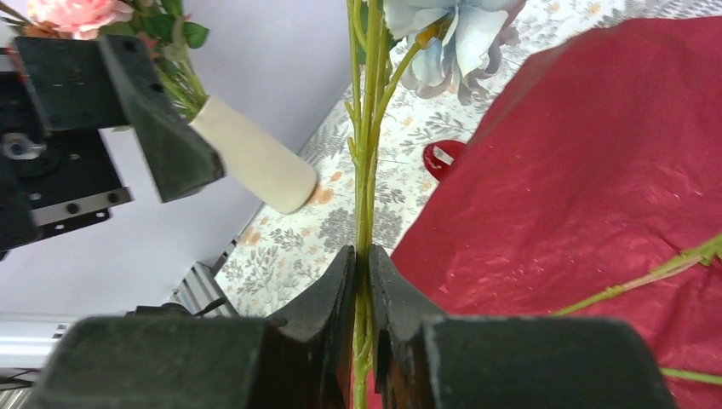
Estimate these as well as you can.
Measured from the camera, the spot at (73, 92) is 0.196 m away.
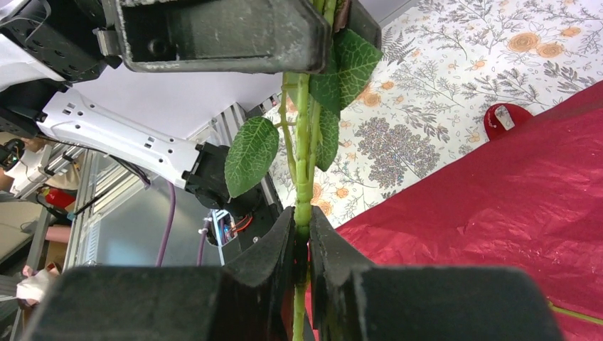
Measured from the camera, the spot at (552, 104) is 0.400 m away.
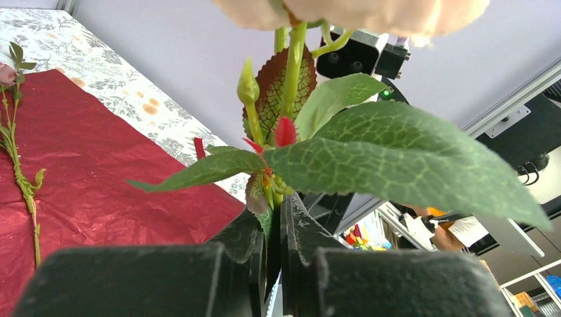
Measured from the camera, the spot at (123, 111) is 0.659 m away.
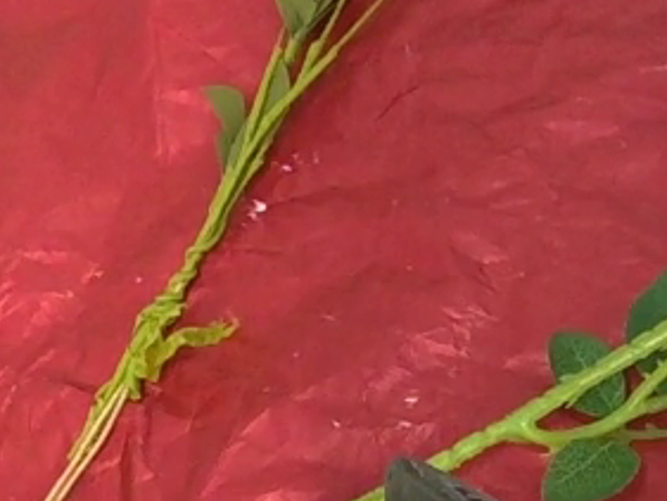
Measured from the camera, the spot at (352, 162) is 0.373 m away.
